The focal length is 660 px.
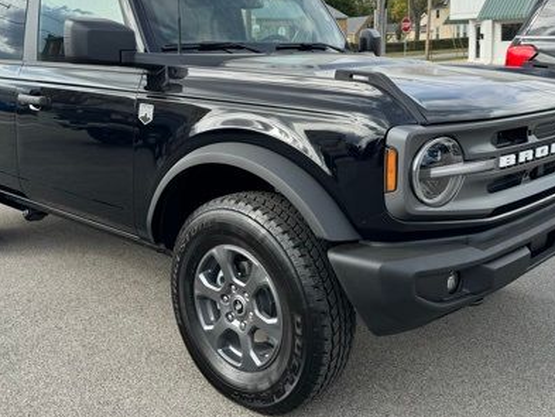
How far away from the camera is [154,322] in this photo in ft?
11.5

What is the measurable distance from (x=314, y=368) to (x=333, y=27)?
8.21ft

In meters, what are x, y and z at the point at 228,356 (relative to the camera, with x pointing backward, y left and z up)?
(-2.81, 0.21, -0.62)

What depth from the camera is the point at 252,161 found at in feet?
8.28

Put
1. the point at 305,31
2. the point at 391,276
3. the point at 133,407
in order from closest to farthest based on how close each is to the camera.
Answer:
1. the point at 391,276
2. the point at 133,407
3. the point at 305,31

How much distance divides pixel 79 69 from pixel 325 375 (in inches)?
78.0

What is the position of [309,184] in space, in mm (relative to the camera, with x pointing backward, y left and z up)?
(-2415, -118, 89)

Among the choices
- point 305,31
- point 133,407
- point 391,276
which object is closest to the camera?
point 391,276

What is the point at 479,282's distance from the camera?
2.38 m

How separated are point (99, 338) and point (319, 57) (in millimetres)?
1829

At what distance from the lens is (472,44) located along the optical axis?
3674cm

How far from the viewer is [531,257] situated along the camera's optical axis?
2641 mm

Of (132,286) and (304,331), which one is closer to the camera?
(304,331)

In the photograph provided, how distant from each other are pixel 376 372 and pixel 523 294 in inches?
50.9

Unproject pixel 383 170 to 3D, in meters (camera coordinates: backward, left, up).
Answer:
(-2.24, -0.36, 0.13)

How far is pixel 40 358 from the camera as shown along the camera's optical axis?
10.3ft

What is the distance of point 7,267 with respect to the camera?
4.34m

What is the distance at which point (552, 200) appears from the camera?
292 centimetres

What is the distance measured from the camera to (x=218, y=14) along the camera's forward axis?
136 inches

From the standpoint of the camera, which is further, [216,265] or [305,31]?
[305,31]

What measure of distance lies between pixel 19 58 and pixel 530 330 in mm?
3199

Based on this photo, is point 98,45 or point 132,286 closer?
point 98,45

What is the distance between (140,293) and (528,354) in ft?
6.96
